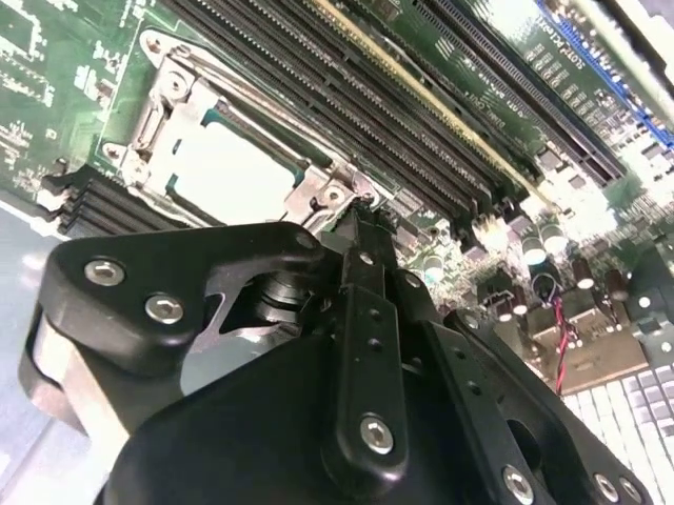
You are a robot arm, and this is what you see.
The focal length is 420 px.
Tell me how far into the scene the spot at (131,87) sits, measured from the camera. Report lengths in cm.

15.4 cm

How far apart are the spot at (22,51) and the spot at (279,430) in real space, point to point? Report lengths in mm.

171 mm

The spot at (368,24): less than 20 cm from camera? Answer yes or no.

yes

